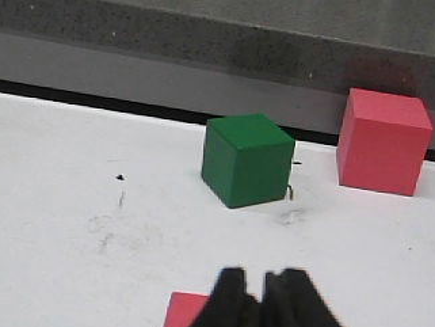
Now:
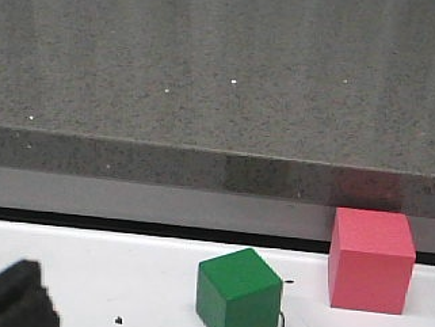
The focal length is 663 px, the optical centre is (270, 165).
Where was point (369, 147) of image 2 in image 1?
[384, 33]
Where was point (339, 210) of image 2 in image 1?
[352, 91]
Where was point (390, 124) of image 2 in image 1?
[405, 21]
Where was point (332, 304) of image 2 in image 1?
[342, 183]
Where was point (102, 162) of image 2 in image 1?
[107, 29]
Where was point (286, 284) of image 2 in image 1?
[294, 164]
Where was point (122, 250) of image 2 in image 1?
[123, 124]
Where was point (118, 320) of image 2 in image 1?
[119, 177]
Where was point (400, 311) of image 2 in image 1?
[411, 193]
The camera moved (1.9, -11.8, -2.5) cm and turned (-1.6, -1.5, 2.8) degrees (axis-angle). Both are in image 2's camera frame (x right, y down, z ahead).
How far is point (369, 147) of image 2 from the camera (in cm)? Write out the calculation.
Same point in image 1: (384, 33)
Lens distortion: small
With the camera's turn undone = (384, 33) rotated by (1.6, 1.5, -2.8) degrees = (396, 7)
Parallax in y = 7 - 147 = -140 px
Pixels from centre = 7 - 165 = -158 px
Depth = (focal length * move down - pixels from centre * move ahead) / parallax = (663 * (-11.8) - (-158) * (-2.5)) / (-140) = (-7823.4 - 395) / (-140) = -8218.4 / (-140) = 58.7 cm
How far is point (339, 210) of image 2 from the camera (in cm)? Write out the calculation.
Same point in image 1: (352, 91)
Lens distortion: small
With the camera's turn undone = (352, 91) rotated by (1.6, 1.5, -2.8) degrees = (366, 68)
Parallax in y = 68 - 210 = -142 px
Pixels from centre = 68 - 165 = -97 px
Depth = (focal length * move down - pixels from centre * move ahead) / parallax = (663 * (-11.8) - (-97) * (-2.5)) / (-142) = (-7823.4 - 242.5) / (-142) = -8065.9 / (-142) = 56.8 cm
